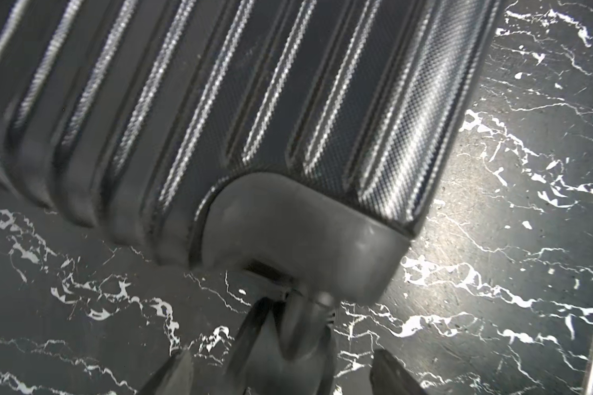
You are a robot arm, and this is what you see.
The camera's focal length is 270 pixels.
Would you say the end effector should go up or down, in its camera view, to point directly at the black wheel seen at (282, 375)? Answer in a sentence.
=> From the wrist cam's viewpoint, getting the tool on the black wheel seen at (282, 375) means going down.
